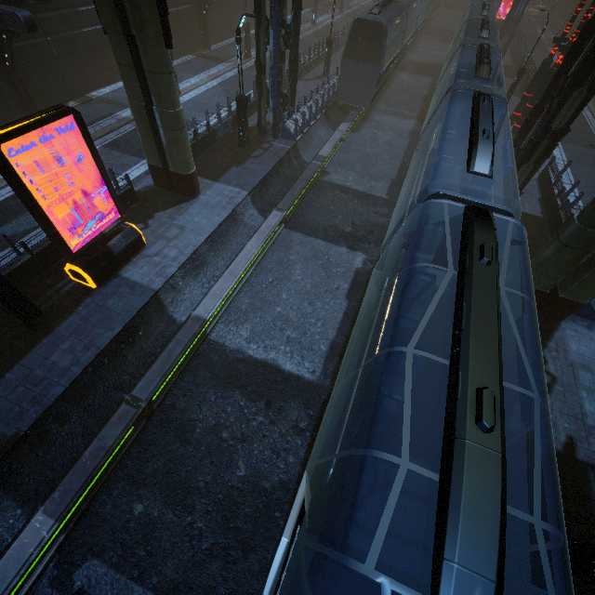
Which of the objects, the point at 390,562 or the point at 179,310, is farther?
the point at 179,310

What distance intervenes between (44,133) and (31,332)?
13.7 metres

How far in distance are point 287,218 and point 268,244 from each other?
214 cm

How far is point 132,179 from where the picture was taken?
564 inches

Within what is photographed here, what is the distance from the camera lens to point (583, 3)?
17.0 meters

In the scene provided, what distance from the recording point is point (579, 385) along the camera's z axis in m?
9.36

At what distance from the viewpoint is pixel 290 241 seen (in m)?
14.1

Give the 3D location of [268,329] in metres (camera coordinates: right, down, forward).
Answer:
(-1.09, 1.19, 11.02)

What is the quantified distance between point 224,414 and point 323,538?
461 cm

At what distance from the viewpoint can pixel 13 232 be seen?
38.0ft

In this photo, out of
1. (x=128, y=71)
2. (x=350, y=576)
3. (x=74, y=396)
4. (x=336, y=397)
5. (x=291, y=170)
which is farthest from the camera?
(x=291, y=170)

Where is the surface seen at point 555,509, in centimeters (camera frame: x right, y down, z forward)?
(628, 517, 724)

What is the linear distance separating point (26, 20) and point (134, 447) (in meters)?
18.5

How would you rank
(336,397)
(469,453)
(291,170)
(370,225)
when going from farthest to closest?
(291,170)
(370,225)
(336,397)
(469,453)

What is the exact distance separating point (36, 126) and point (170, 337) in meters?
6.63

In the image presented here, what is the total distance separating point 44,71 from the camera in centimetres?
1739

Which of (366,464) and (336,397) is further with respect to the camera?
(336,397)

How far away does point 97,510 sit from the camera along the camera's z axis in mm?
7430

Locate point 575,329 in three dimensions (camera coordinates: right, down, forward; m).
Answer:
(10.00, 1.16, 10.72)

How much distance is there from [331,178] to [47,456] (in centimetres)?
1736

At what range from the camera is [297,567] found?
380 centimetres

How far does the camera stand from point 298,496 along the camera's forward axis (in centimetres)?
549

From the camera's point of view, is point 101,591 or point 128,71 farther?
point 128,71
